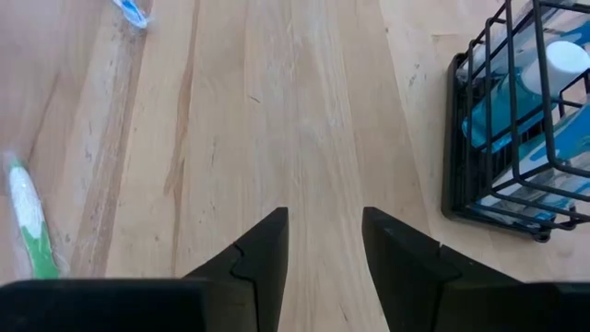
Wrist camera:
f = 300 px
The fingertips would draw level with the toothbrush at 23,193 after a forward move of 9.7 centimetres.
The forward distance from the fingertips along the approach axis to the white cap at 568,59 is 7.3 centimetres.
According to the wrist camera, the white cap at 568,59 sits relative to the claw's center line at 5.4 centimetres up.
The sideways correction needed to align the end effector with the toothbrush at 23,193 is 20.8 centimetres left.
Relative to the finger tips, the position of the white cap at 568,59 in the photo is higher.
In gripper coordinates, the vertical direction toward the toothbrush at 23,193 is down.
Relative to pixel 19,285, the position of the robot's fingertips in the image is higher.
